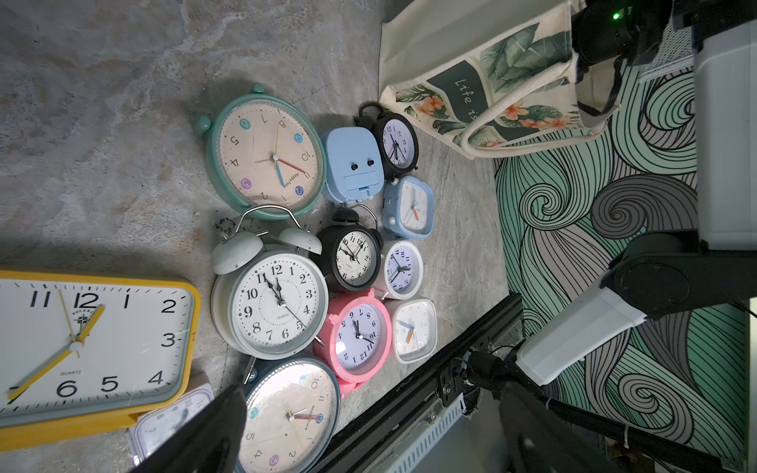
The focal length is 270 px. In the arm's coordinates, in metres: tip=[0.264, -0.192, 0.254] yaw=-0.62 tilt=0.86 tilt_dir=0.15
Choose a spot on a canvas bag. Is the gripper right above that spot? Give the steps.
Canvas bag: at (470, 94)
Where the gripper would land: (239, 315)
Offset right in the picture ≈ 0.278 m
Offset up in the picture ≈ 0.272 m
Picture right, in the arm's axes = (cos(yaw), sin(yaw)) = (cos(-0.62), sin(-0.62)) = (0.814, -0.581)
Picture up, in the arm's axes = (-sin(yaw), cos(yaw)) = (0.581, 0.814)
Move = offset right · picture right + offset up · picture up = 0.278 · (0.814, -0.581) + 0.272 · (0.581, 0.814) = (0.384, 0.060) m
New position = tip + move = (0.264, -0.192) + (0.384, 0.060) = (0.648, -0.132) m
Length of the move = √(0.384² + 0.060²) = 0.389 m
Lined up (within 0.02 m)? 0.389 ≥ 0.02, so no
